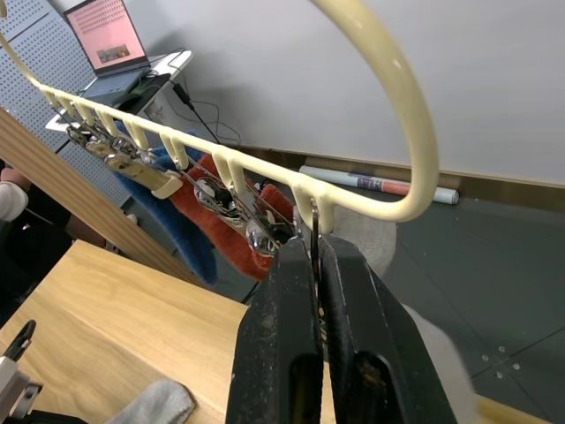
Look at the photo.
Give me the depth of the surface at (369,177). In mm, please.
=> Roughly 1288 mm.
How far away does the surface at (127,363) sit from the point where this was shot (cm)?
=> 39.1 cm or so.
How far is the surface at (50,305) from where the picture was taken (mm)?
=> The depth is 526 mm.
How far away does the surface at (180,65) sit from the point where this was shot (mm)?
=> The surface at (180,65) sits about 1046 mm away.
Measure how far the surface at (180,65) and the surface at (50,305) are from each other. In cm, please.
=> approx 78.6 cm
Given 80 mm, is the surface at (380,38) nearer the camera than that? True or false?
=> true
